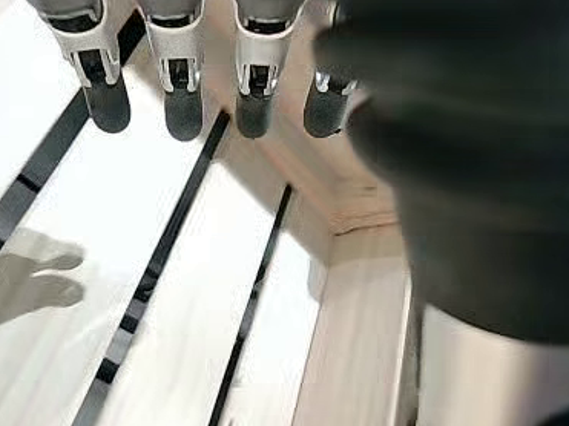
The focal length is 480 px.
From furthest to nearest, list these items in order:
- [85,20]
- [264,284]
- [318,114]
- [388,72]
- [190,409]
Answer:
1. [264,284]
2. [190,409]
3. [318,114]
4. [85,20]
5. [388,72]

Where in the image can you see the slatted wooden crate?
[23, 348]

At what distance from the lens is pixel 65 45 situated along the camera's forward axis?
126 mm

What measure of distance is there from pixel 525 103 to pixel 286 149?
0.853 feet

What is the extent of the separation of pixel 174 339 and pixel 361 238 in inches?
6.64

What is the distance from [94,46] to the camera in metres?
0.13

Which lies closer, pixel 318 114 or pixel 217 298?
pixel 318 114

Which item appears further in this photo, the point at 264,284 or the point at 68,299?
the point at 264,284

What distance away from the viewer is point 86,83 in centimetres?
14.1

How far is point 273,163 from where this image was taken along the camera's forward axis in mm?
309

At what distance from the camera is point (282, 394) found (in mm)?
271

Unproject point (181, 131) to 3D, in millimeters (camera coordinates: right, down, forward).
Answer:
(-37, -29, 171)

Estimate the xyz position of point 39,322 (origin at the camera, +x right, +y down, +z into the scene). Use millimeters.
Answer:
(-91, 41, 165)

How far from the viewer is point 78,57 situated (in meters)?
0.13

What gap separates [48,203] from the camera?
0.587 ft

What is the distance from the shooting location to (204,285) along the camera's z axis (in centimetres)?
24.2

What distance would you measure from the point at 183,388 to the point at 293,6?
0.565 ft

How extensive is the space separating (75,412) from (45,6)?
14.0 centimetres
